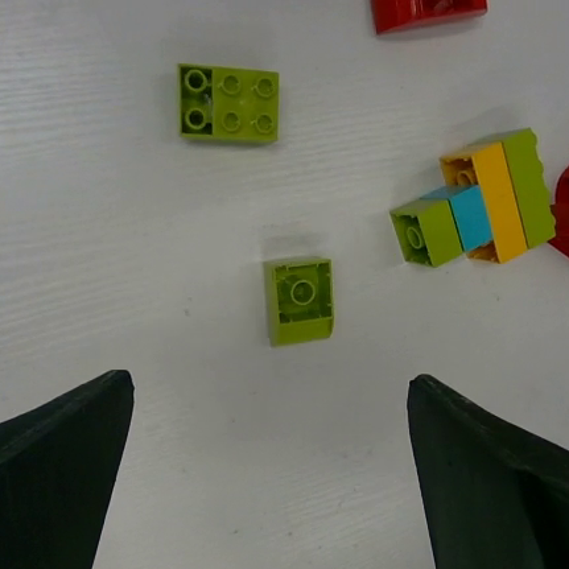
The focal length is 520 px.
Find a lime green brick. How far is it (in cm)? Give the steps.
Position in the image: (227, 104)
Edge pixels: (179, 101), (277, 106)
Apparent size = √((277 − 179)² + (106 − 101)²) = 98 px
True size ≈ 4.5 cm
Distance from the camera = focal length × true size / apparent size = 520 × 4.5 / 98 = 23.9 cm
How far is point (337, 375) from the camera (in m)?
0.306
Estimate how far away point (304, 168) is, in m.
0.272
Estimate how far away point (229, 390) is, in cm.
28.8
